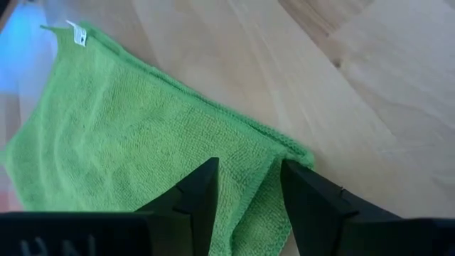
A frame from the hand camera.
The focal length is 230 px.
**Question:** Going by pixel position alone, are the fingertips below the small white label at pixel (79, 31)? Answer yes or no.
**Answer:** yes

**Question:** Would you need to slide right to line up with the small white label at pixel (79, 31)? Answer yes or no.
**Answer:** no

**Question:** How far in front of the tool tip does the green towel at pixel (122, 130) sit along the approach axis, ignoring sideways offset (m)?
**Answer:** 0.079 metres

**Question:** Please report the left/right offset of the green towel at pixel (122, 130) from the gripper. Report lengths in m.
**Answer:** left: 0.098 metres

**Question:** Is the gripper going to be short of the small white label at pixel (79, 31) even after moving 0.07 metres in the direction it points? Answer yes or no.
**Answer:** yes

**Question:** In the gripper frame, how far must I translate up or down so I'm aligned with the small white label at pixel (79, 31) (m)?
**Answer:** up: 0.072 metres

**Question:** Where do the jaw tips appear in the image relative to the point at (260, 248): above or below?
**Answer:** above

